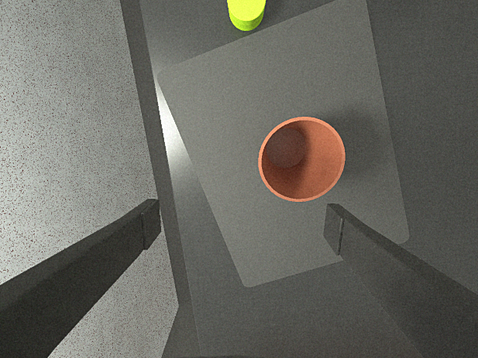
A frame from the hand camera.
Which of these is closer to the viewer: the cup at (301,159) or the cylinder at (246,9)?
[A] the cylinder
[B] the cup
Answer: A
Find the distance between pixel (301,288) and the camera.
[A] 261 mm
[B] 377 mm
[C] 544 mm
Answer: B
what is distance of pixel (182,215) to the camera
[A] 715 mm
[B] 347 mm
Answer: B
